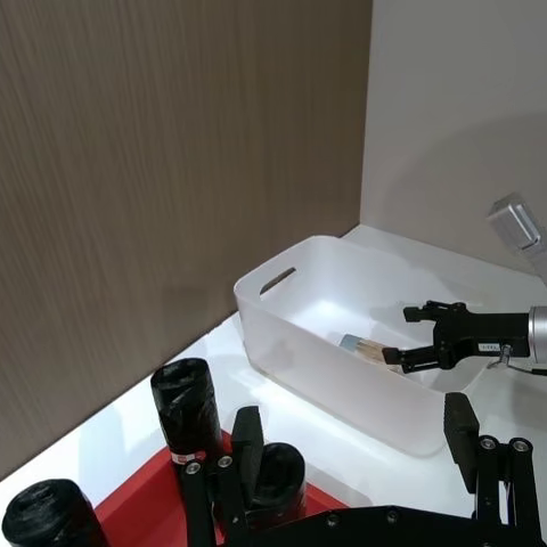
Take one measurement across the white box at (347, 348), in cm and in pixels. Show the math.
Physical size ≈ 22.3 cm
Edge pixels: (319, 405), (394, 255)
Size in the image = √((394 - 319)² + (405 - 255)²) = 168 px
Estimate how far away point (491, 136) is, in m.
0.737
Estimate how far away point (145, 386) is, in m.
0.570
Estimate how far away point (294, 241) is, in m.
0.779
